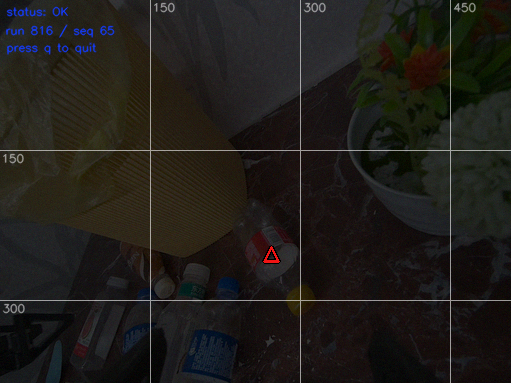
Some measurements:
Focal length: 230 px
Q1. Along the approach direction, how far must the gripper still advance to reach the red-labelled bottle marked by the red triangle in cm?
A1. 15.6

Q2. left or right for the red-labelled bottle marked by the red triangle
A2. right

